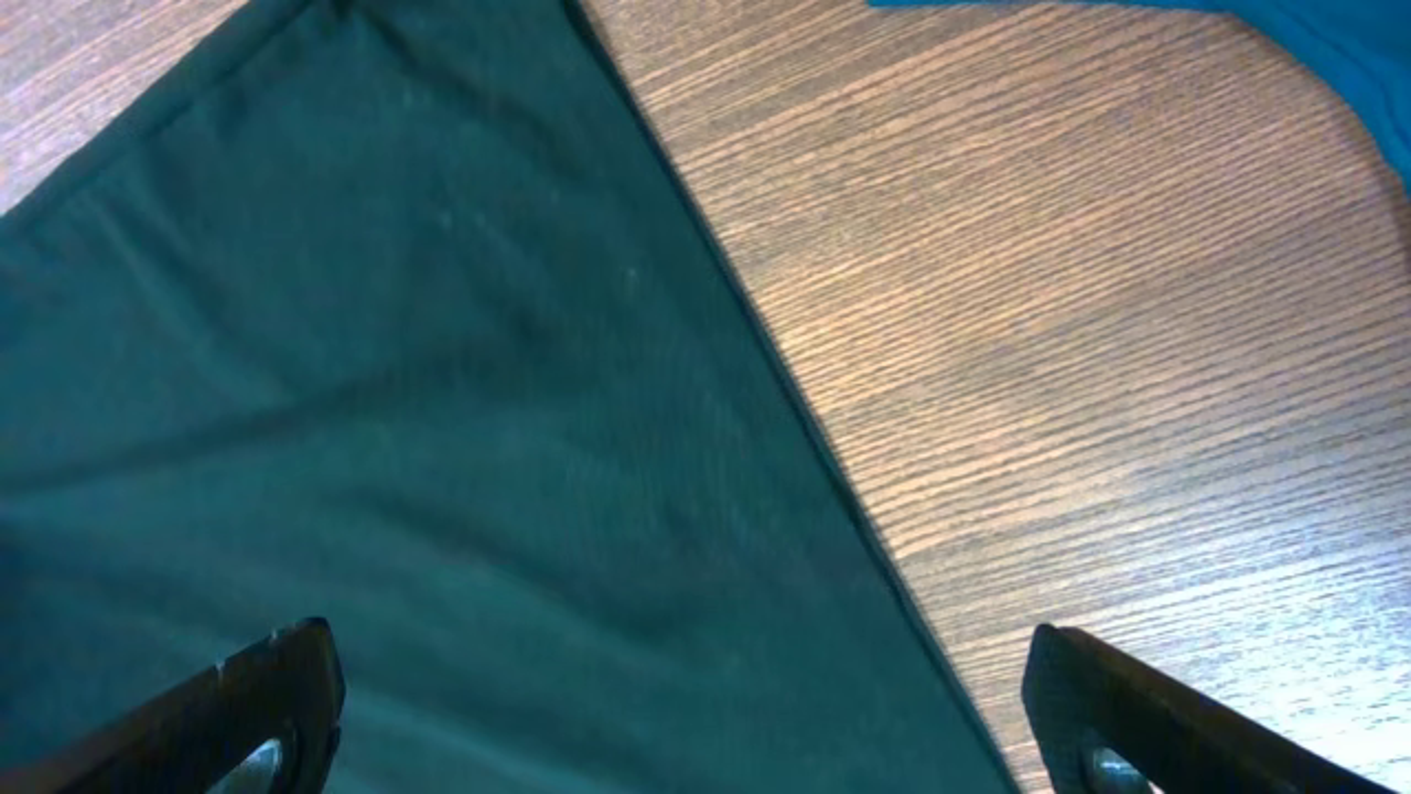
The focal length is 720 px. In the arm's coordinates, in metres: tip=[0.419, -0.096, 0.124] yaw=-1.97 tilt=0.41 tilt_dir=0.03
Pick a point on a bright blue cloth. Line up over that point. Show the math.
Bright blue cloth: pixel (1370, 45)
Where the gripper would land: (774, 480)
Error right in the image ≈ 0.148 m
Error up in the image ≈ 0.119 m
Image right, in the arm's axes = (cos(yaw), sin(yaw)) = (cos(-1.97), sin(-1.97)) = (-0.389, -0.921)
Image up, in the arm's axes = (-sin(yaw), cos(yaw)) = (0.921, -0.389)
Move = error right × image right + error up × image up = 0.148 × (-0.389, -0.921) + 0.119 × (0.921, -0.389) = (0.052, -0.183) m
New position = tip + move = (0.419, -0.096) + (0.052, -0.183) = (0.471, -0.279) m
Distance to move = √(0.052² + (-0.183)²) = 0.190 m
Lined up to begin with (within 0.02 m)? 0.190 ≥ 0.02, so no
